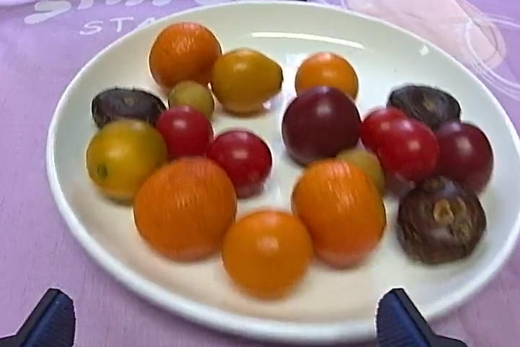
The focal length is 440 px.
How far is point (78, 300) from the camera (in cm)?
18.3
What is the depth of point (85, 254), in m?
0.20
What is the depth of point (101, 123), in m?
0.23
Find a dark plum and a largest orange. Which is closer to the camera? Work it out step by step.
Dark plum: pixel (322, 125), depth ~ 21.1 cm
Largest orange: pixel (186, 208), depth ~ 17.4 cm
Compare the depths: 17.4 < 21.1
Answer: largest orange
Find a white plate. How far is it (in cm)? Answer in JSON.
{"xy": [505, 152], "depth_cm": 20.7}
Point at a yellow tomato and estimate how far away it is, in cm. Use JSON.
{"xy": [127, 158], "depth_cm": 19.0}
